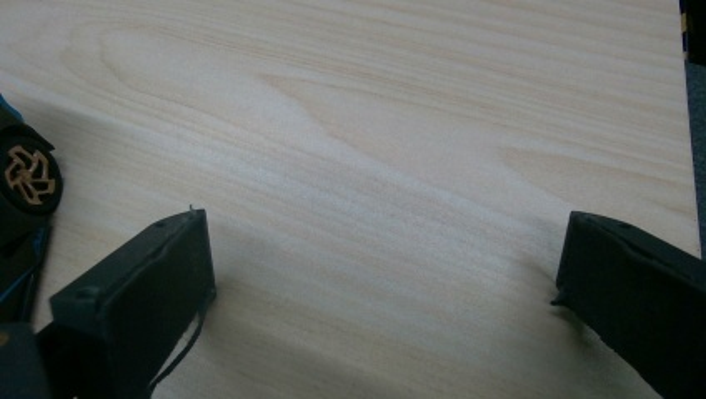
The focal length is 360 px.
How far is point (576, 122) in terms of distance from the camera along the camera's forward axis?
0.414ft

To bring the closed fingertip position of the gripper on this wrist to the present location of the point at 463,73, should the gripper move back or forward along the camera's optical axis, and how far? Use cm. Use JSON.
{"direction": "forward", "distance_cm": 2.3}

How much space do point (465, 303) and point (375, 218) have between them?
35mm

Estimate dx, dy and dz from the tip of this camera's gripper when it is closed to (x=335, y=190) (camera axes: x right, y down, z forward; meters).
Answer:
(-0.014, -0.011, 0.001)

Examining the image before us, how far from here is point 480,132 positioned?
124 millimetres

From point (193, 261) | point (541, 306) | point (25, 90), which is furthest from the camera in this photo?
point (25, 90)

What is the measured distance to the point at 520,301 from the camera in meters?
0.098

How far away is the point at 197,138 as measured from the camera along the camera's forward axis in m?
0.121

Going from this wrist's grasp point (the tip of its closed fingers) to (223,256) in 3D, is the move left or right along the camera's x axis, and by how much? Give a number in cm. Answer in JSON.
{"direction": "left", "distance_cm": 4.5}

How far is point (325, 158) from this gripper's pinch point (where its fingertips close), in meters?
0.029

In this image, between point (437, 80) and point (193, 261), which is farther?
point (437, 80)

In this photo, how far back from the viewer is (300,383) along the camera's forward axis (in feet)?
0.292

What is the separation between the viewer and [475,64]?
138 millimetres

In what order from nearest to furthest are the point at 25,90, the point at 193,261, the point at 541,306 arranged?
the point at 193,261 < the point at 541,306 < the point at 25,90

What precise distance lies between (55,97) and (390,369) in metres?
0.146

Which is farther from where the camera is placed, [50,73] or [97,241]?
[50,73]

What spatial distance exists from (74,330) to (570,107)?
15.1cm

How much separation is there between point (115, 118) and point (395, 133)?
0.319 ft

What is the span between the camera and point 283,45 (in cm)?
14.1

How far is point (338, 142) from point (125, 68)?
8.8 centimetres

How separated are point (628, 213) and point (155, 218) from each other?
0.474 ft

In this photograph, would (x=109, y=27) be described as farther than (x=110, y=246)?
Yes

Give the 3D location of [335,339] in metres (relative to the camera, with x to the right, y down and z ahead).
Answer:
(-0.004, 0.036, 0.093)

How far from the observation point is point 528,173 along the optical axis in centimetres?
11.7

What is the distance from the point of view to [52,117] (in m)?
0.125

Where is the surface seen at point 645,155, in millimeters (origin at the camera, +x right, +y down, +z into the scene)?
(99, -15, 120)

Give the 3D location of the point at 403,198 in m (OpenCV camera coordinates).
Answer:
(0.016, -0.001, 0.112)
